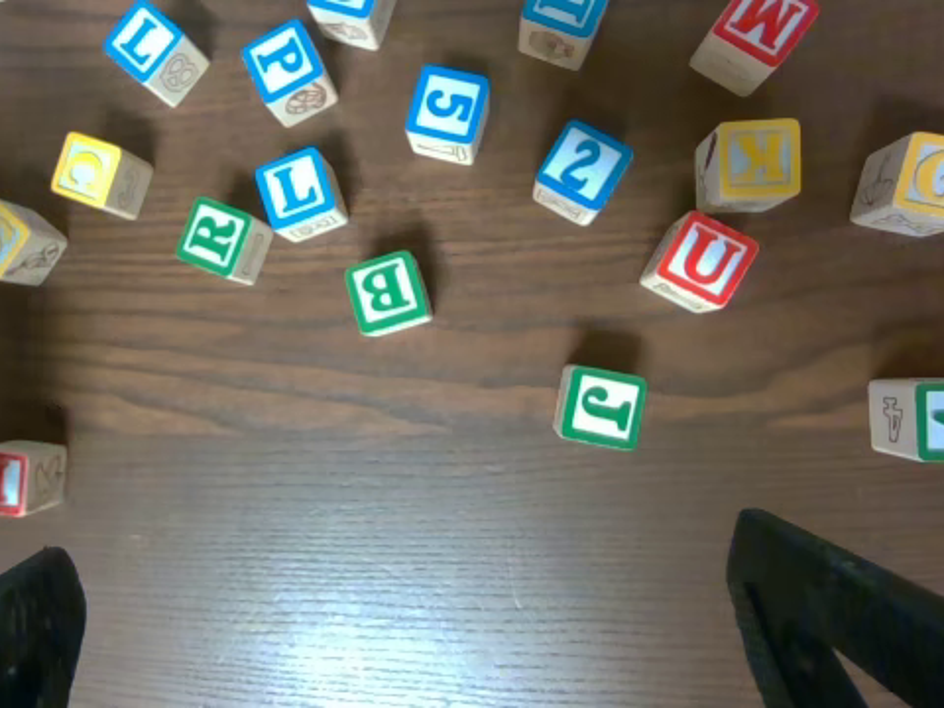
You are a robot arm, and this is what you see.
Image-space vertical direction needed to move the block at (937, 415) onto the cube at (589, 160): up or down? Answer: up
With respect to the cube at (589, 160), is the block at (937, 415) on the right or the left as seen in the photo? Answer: right
